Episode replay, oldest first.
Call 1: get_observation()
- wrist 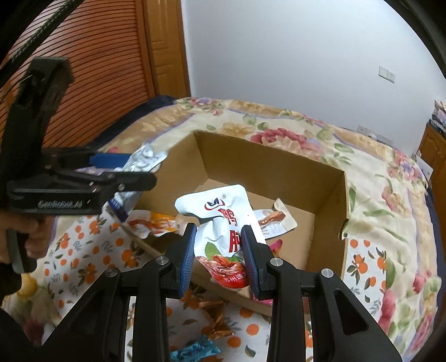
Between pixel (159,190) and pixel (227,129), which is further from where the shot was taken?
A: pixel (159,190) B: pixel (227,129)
B
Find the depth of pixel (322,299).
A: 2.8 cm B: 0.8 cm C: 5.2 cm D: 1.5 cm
C
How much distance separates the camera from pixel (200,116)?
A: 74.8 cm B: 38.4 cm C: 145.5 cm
A
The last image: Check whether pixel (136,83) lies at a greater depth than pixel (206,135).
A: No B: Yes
B
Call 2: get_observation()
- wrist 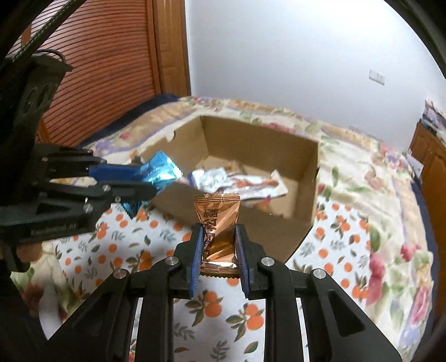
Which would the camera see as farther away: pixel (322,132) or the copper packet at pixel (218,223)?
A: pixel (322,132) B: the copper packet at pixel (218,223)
A
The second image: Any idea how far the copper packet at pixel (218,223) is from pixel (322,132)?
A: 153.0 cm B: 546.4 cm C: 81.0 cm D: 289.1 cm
C
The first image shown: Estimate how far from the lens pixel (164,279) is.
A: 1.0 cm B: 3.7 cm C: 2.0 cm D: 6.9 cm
D
